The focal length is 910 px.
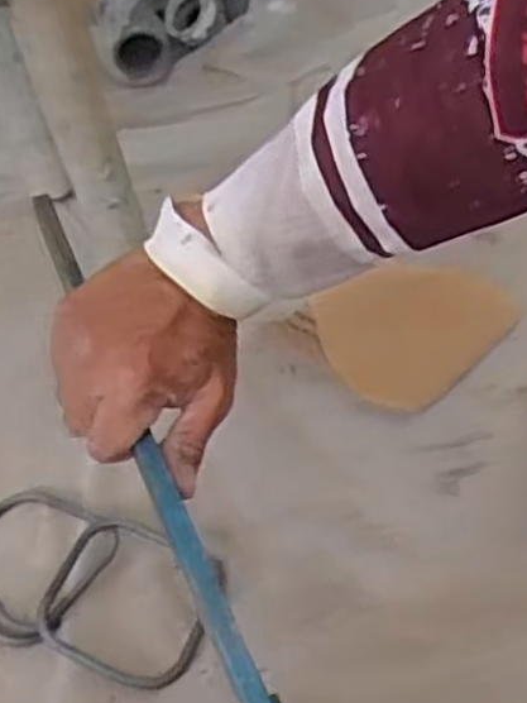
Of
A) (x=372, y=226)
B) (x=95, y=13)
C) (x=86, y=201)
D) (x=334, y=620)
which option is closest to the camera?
(x=372, y=226)

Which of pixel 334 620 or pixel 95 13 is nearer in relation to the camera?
pixel 334 620

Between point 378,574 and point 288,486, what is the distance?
0.088 metres

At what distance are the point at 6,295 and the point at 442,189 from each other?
440mm

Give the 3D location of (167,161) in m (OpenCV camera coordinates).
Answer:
(-0.083, -0.165, 0.848)

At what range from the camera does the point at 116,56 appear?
3.129 feet

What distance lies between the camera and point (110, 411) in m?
0.445

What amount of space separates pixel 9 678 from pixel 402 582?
0.805 ft

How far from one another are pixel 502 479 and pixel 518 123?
31.9cm

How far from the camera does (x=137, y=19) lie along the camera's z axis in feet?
3.165

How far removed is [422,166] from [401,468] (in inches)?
11.23

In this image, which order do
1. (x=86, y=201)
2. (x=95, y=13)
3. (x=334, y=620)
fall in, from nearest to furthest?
(x=334, y=620) → (x=86, y=201) → (x=95, y=13)

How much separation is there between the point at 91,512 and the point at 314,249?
25.0 cm

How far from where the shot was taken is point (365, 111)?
16.06 inches

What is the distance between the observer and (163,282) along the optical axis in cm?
46.7

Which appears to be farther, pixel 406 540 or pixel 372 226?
pixel 406 540

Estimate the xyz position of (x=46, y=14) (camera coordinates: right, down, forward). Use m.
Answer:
(-0.138, -0.213, 0.634)

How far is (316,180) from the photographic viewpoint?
1.407 ft

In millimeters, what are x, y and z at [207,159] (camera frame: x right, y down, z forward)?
(-48, -168, 859)

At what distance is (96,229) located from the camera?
71.8 cm

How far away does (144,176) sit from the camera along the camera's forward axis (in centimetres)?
84.2

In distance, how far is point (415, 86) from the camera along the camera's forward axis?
38.9 cm
